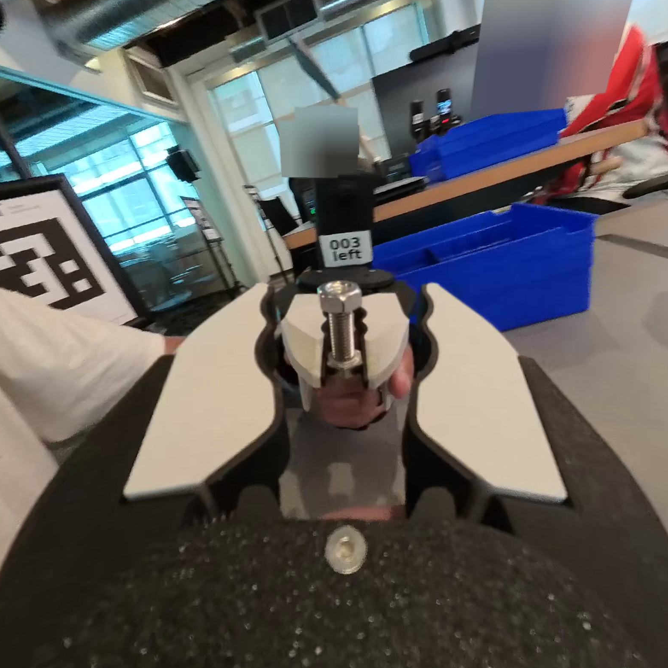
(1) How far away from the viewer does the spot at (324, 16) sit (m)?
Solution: roughly 3.493 meters
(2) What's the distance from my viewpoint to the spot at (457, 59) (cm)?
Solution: roughly 312.5 centimeters
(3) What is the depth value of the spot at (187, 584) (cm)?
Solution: roughly 4.9 centimeters
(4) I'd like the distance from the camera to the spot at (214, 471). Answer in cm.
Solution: roughly 6.6 centimeters
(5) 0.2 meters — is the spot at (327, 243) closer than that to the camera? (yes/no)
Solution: no
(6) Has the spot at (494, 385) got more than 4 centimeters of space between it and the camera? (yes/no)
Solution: yes
